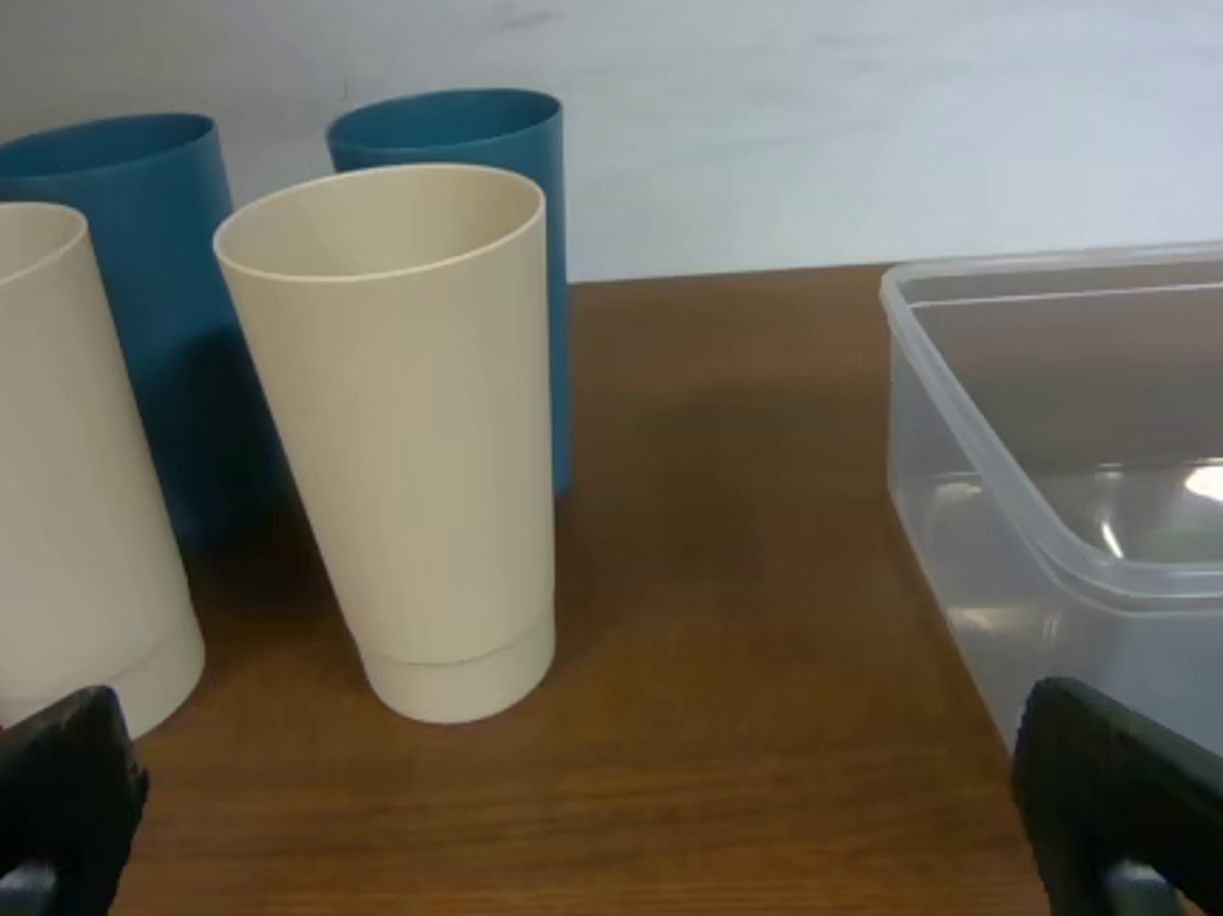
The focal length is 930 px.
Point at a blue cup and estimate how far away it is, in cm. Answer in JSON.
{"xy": [132, 166], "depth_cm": 32.4}
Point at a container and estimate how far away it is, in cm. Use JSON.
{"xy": [1193, 416], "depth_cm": 38.5}
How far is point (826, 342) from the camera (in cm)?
52.6
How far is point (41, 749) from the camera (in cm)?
7.9
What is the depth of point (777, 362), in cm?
51.1
